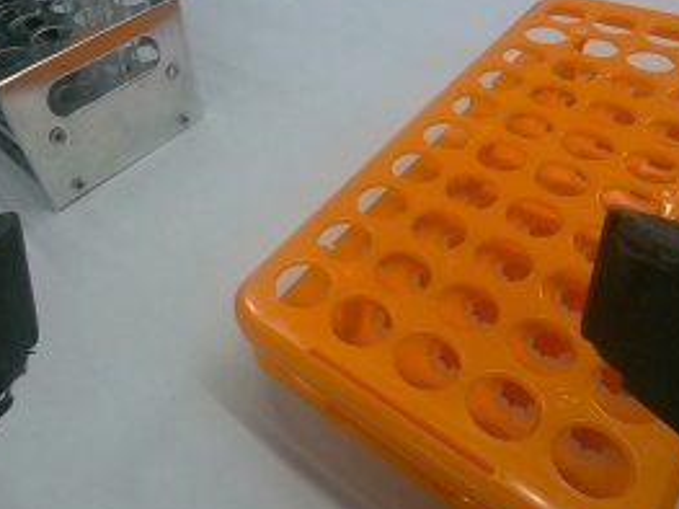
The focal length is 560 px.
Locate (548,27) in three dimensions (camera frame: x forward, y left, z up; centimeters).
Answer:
(27.7, -9.9, 10.9)

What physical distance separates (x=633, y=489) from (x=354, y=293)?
3.29 inches

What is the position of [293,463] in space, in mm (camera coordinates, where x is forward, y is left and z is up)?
(192, 16, -71)

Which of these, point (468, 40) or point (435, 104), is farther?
point (468, 40)

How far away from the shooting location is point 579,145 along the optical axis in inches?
8.71

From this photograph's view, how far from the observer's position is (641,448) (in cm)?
14.6

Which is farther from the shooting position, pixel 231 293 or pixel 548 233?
pixel 231 293

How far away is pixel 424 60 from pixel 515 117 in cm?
13.4

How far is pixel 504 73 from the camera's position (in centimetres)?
25.1

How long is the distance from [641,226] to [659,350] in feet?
0.054

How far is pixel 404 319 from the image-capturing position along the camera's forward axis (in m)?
0.170

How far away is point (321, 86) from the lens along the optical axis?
1.103 ft

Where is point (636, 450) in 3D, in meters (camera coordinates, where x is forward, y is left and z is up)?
(0.145, -0.070, -0.047)

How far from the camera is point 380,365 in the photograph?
160 mm

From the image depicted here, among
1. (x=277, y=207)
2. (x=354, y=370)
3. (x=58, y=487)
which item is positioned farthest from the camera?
(x=277, y=207)

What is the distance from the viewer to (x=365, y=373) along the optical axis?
15.9cm

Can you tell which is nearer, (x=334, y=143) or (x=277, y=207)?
(x=277, y=207)

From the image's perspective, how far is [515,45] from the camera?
265 millimetres

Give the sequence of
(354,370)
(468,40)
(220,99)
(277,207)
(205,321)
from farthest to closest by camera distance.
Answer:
1. (468,40)
2. (220,99)
3. (277,207)
4. (205,321)
5. (354,370)

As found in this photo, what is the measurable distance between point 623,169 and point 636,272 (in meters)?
0.146

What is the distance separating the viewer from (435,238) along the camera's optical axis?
7.76 inches

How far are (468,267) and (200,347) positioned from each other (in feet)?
0.355
